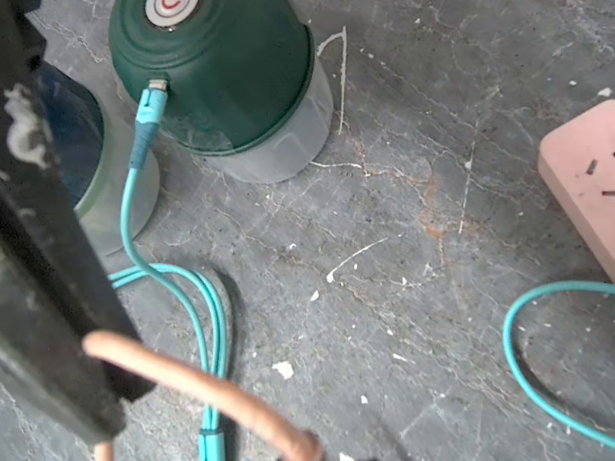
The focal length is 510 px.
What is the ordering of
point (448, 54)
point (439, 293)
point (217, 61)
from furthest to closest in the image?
point (448, 54)
point (439, 293)
point (217, 61)

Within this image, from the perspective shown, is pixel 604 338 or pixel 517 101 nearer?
pixel 604 338

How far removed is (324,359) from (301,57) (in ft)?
0.47

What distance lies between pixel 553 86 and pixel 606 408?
15.0 cm

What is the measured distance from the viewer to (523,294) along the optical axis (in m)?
0.24

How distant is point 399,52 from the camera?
296mm

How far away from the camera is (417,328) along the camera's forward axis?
25.7 centimetres

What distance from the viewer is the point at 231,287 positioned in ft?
0.97

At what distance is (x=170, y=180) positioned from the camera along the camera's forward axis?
0.33m

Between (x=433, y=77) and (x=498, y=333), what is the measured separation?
0.447 ft

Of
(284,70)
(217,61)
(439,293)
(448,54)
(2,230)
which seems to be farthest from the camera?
(448,54)

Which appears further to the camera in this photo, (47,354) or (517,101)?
(517,101)

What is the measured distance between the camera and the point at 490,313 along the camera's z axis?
24.8 cm

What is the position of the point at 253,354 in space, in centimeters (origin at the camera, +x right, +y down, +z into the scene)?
(-2.9, 6.1, 28.2)

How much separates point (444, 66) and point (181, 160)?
170mm

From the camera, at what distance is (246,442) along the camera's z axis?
10.73 inches

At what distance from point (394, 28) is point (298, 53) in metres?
0.10

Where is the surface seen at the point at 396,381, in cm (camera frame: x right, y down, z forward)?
(4.4, 6.8, 25.5)

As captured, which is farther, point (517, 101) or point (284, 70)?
point (517, 101)

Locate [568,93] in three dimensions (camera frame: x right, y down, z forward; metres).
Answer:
(0.138, -0.068, 0.259)

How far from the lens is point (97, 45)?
1.234 feet

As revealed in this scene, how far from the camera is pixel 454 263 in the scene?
0.848ft

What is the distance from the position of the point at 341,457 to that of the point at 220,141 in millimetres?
153
